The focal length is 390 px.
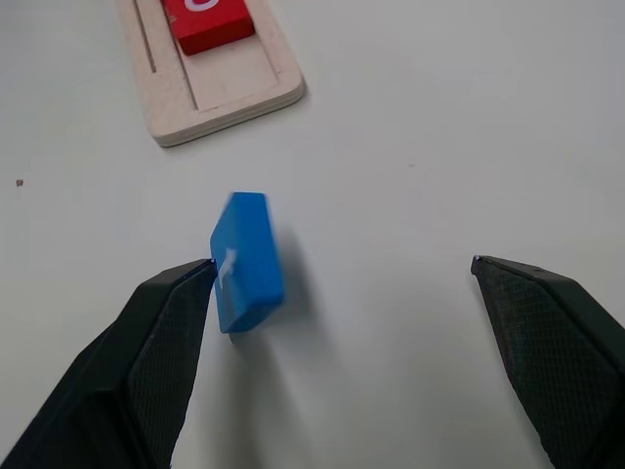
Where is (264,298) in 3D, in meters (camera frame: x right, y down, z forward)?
(-0.010, 0.015, 0.090)

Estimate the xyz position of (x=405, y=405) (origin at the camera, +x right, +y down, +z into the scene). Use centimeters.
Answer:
(2.6, 4.5, 10.1)

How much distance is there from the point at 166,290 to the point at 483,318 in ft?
0.273

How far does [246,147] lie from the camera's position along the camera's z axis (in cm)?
14.2

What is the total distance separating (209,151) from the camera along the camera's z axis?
142 millimetres

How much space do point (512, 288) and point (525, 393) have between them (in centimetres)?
2.1

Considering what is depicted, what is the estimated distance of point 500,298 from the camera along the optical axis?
0.293 feet

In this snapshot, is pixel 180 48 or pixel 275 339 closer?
pixel 275 339

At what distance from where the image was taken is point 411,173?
130 millimetres

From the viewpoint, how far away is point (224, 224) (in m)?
0.103

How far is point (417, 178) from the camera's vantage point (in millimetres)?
129

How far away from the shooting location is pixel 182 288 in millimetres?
78

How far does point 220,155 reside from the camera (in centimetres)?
14.1

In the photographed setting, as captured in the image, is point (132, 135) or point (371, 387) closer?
point (371, 387)

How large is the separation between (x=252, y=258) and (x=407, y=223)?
54 millimetres

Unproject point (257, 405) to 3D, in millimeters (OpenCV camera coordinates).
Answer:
(-13, 47, 105)

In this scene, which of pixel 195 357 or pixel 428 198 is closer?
pixel 195 357

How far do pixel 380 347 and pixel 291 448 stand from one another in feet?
0.117

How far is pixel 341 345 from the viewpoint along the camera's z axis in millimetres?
109

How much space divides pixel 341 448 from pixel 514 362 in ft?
0.159
